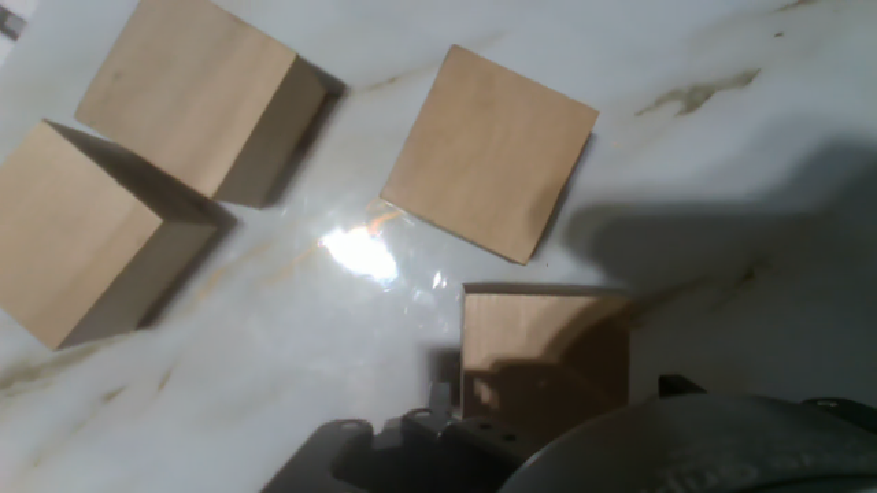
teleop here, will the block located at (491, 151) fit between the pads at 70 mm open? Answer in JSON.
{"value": true}
